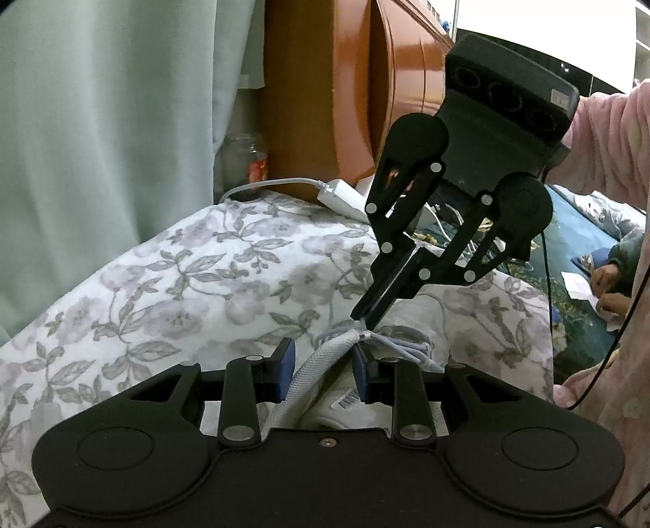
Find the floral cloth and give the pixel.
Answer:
(183, 276)

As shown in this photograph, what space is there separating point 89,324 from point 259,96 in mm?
449

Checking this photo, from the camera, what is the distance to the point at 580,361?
1.212 feet

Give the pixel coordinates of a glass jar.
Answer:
(244, 163)

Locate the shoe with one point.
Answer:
(419, 317)

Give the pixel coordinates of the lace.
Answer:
(402, 345)

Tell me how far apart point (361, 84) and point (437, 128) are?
0.372 metres

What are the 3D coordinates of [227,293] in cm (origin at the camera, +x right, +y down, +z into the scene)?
(-11.6, 2.5, 33.3)

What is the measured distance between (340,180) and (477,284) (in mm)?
246

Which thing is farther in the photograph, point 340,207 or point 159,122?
point 340,207

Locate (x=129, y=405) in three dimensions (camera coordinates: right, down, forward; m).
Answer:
(-0.050, 0.034, 0.058)

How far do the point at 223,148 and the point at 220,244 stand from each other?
0.605 ft

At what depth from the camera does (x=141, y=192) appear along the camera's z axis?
37.2 cm

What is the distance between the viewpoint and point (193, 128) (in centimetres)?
37.4

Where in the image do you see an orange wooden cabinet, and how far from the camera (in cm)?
(325, 102), 41.7 cm

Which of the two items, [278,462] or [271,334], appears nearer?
[278,462]

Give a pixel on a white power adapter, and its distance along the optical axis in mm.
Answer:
(341, 195), 441 mm

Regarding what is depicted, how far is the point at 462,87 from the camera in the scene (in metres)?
0.146

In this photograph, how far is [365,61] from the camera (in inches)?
17.58

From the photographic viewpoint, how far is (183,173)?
404mm

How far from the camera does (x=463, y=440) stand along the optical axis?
52 mm

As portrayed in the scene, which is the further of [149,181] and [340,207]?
[340,207]

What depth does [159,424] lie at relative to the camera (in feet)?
0.179
